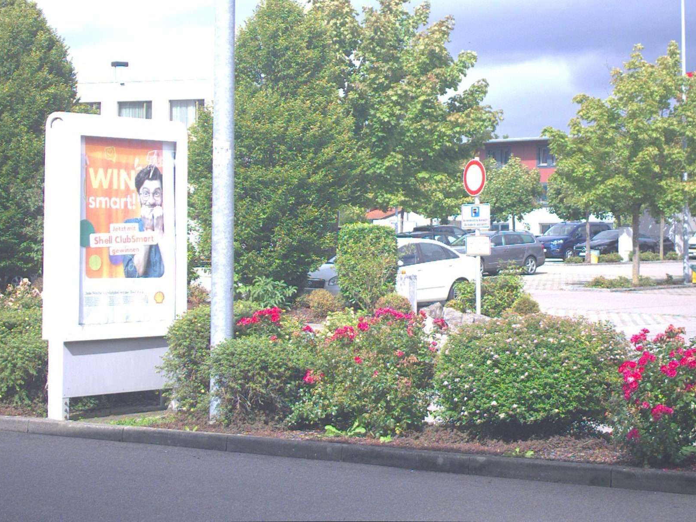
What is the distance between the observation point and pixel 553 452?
400 inches

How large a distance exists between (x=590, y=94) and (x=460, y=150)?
31.2 feet

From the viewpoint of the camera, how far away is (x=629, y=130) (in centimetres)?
3788

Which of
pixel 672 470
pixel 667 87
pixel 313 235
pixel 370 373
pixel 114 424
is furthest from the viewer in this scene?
pixel 667 87

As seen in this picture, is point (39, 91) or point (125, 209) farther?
point (39, 91)

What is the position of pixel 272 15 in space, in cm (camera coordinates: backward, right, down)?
(-2714, -137, -445)

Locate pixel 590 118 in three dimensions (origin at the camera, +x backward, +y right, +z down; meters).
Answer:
(-38.80, 6.31, -3.70)

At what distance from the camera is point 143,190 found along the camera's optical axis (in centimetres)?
1352

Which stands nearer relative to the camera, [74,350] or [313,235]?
[74,350]

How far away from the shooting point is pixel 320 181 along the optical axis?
26405 mm

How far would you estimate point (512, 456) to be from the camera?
10075 mm

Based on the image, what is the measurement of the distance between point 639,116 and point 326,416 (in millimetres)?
28467

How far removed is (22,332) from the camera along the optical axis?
565 inches

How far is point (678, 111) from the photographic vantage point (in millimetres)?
40257

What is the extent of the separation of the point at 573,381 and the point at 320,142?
655 inches

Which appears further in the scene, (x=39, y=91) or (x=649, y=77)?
(x=649, y=77)

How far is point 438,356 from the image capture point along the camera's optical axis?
11.0 metres

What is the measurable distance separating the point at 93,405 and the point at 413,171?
53.1ft

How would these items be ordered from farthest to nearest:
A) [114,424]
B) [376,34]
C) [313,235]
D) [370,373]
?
[376,34], [313,235], [114,424], [370,373]

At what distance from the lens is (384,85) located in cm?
3055

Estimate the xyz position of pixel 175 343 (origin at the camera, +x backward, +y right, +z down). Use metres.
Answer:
(-13.86, -1.60, 0.77)

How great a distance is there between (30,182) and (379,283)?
10389mm

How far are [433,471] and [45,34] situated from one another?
25.4 metres
